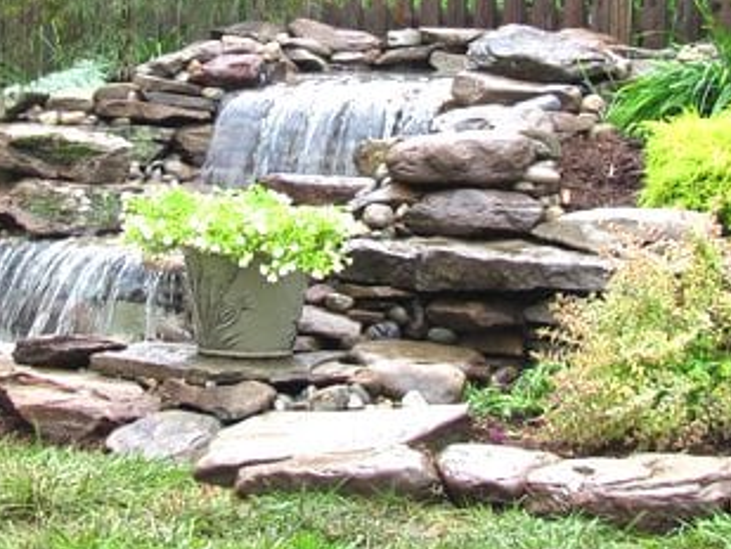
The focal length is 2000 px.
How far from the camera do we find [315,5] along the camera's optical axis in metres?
11.7

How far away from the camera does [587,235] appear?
7.24 meters

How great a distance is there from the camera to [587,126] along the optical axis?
863cm

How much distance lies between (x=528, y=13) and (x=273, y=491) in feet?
19.0

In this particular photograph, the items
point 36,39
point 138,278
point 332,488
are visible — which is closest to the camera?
point 332,488

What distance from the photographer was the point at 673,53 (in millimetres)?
9298

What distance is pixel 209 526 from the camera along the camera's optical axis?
5.18 meters

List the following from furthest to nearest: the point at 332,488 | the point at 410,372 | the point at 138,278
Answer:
the point at 138,278 → the point at 410,372 → the point at 332,488

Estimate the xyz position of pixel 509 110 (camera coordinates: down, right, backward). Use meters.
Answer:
(-0.69, 0.61, -8.45)

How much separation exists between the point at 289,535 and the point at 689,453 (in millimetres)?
1354

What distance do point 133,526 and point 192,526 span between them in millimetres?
155

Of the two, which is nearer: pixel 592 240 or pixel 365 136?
pixel 592 240

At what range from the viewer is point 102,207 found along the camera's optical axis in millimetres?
9229

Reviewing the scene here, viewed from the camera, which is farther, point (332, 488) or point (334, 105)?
point (334, 105)

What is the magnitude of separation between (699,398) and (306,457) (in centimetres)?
117

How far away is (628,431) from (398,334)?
5.40 feet

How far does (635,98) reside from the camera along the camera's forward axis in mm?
8615

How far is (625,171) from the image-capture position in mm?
8178

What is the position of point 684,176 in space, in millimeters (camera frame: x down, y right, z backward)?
(-367, 1188, -7518)

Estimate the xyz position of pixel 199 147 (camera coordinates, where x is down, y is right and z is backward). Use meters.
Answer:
(-0.63, -0.82, -9.90)

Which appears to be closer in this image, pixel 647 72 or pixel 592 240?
pixel 592 240

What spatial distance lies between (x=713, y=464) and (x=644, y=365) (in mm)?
622

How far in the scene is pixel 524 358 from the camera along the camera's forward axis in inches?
284
